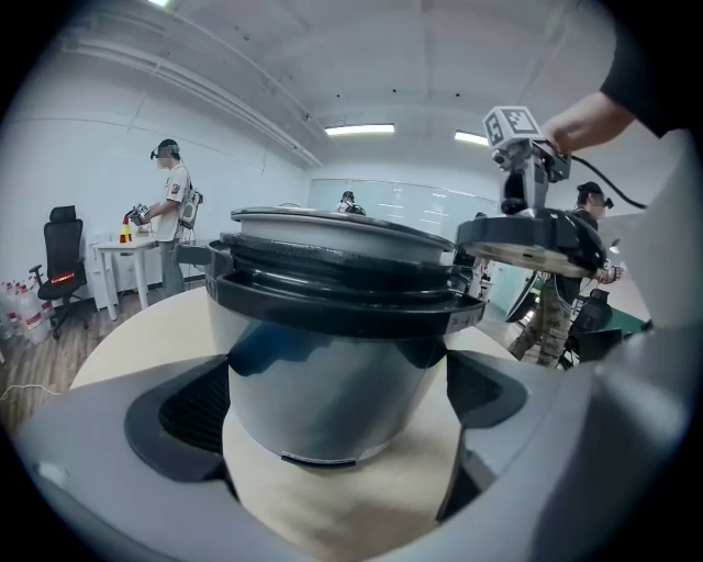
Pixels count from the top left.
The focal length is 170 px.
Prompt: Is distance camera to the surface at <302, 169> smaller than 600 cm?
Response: yes

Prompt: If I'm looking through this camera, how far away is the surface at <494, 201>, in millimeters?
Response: 2746 mm

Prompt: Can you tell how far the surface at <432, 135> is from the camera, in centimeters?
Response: 282.8 cm

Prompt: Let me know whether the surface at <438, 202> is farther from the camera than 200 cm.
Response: yes

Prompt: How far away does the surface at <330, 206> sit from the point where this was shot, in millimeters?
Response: 4044 mm

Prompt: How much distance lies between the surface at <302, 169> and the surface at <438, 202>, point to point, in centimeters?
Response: 352.0 cm

